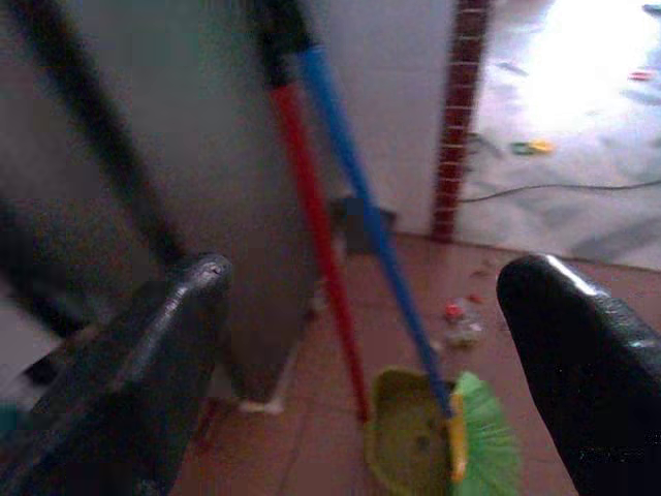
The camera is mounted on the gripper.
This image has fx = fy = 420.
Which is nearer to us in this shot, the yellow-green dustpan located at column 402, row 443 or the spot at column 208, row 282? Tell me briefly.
the spot at column 208, row 282
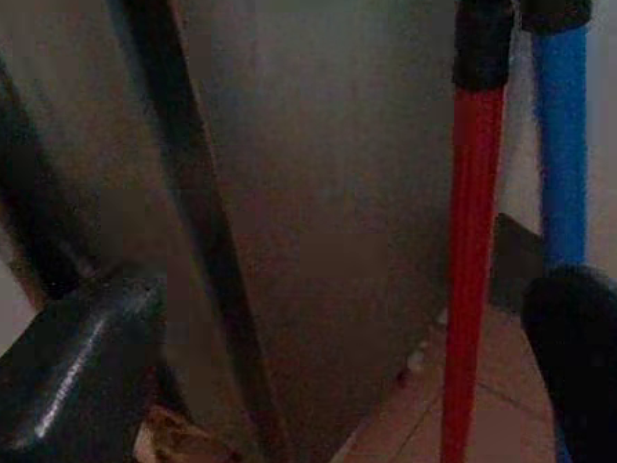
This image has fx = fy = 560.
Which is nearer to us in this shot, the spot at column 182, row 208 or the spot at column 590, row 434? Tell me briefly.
the spot at column 590, row 434
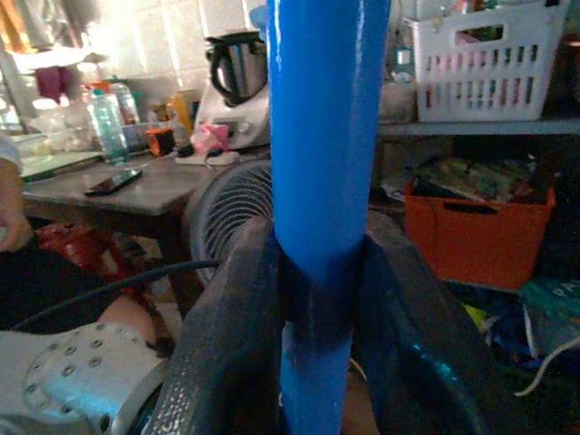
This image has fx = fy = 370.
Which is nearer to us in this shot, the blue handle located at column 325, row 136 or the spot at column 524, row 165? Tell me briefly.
the blue handle located at column 325, row 136
